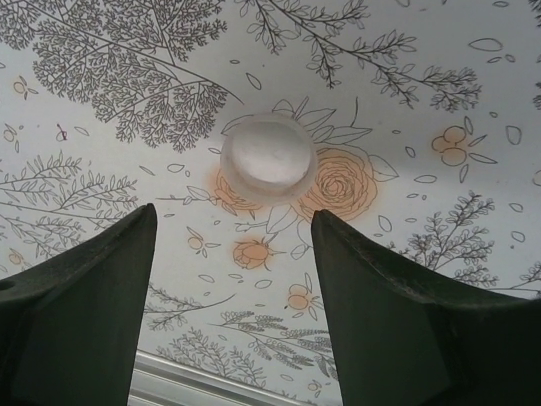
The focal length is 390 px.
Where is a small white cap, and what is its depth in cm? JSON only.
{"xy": [268, 155], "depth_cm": 17.3}
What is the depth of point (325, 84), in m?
0.161
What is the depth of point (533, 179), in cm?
16.1
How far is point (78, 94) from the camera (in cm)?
18.3
